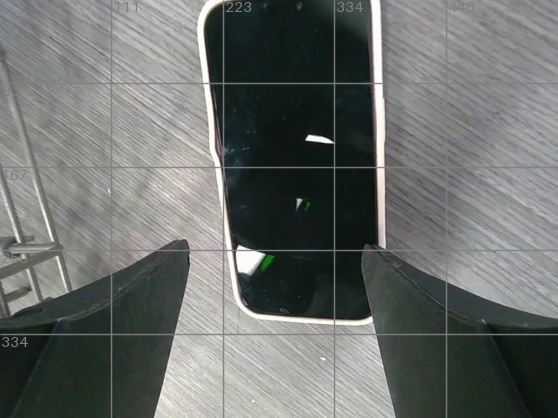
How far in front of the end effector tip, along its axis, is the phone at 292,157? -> ~0.032 metres
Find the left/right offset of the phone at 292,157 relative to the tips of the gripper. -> right: 0.008 metres
